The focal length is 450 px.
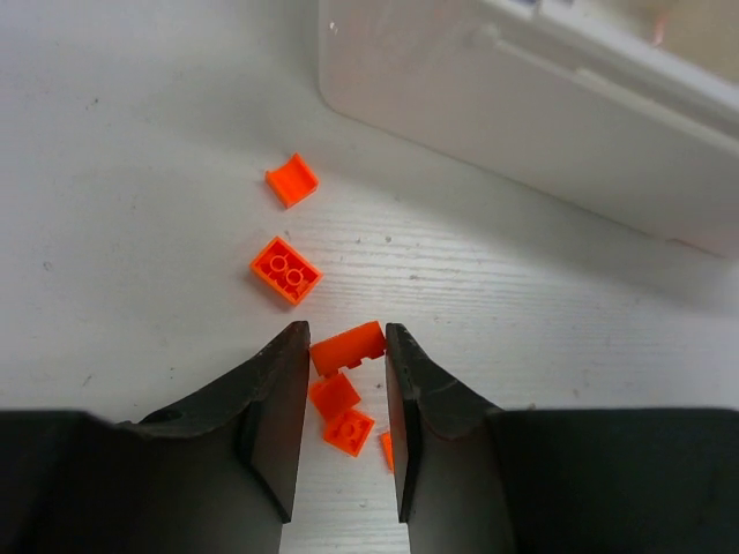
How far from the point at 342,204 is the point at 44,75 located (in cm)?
12.7

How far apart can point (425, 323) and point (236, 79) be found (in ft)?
0.44

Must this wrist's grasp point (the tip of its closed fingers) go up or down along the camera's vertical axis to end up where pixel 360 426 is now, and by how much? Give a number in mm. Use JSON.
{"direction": "down", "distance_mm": 40}

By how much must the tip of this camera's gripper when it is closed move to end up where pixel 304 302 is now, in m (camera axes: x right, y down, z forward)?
(-0.022, -0.008, 0.035)

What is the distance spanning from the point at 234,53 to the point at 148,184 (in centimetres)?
6.9

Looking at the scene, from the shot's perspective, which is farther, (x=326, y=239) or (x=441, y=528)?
(x=326, y=239)

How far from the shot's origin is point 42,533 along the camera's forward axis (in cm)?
3.1

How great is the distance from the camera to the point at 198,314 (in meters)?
0.17

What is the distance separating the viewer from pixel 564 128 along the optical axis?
0.16 meters

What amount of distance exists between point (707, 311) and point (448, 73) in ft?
0.62

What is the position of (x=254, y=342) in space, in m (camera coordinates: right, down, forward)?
(-0.046, 0.023, 0.178)

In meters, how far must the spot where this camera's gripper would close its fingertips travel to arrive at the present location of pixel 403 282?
0.05

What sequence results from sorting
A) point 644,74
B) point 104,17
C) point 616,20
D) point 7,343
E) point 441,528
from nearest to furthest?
point 441,528 < point 644,74 < point 7,343 < point 104,17 < point 616,20

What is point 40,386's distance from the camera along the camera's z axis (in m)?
0.16

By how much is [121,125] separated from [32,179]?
0.04m

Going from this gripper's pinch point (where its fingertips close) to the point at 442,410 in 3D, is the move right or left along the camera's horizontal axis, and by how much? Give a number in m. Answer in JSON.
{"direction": "right", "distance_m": 0.018}

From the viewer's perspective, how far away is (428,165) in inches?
8.14

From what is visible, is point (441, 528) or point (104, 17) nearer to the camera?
point (441, 528)

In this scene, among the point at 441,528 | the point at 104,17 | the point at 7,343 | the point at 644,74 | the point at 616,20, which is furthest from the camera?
the point at 616,20

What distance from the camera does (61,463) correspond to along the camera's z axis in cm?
3.3

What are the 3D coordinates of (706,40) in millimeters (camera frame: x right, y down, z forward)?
(155, -113, 208)

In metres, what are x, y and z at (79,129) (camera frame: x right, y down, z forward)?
(-0.115, -0.060, 0.175)

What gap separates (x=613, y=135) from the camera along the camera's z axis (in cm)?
15.5

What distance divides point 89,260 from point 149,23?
103 millimetres

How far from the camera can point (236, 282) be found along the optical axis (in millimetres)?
180

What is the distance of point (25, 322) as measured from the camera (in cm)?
16.1
